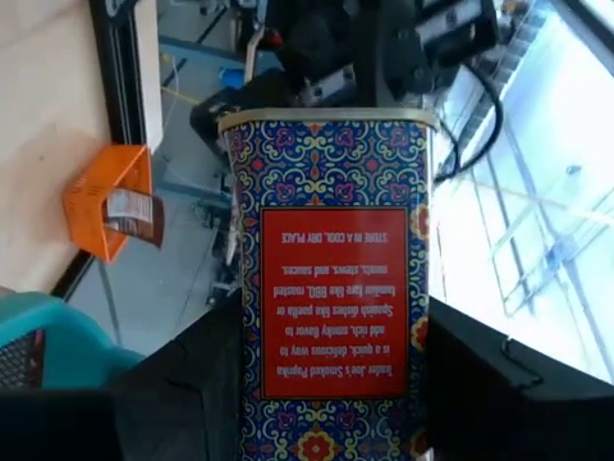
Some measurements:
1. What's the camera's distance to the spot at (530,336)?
approx. 3341 millimetres
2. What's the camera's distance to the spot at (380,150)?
approx. 83 millimetres
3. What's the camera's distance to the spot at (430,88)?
approx. 231 millimetres
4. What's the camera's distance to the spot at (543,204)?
approx. 3389 millimetres
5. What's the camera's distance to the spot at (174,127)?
approx. 3417 millimetres
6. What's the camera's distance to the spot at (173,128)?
approx. 3421 millimetres
